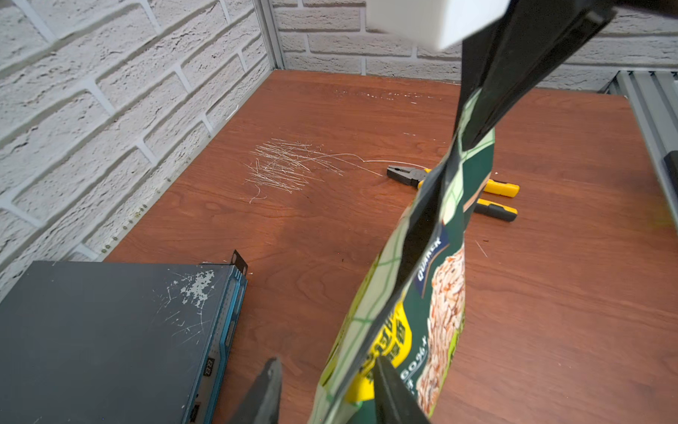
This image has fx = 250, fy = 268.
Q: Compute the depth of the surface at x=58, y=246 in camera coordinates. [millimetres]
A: 335 mm
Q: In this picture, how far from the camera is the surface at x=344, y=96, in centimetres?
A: 55.2 cm
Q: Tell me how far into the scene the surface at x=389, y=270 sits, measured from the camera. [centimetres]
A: 9.7 cm
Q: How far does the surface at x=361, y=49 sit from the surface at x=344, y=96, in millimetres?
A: 158 mm
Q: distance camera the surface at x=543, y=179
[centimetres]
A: 37.7 cm
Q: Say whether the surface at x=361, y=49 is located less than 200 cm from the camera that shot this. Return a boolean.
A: true
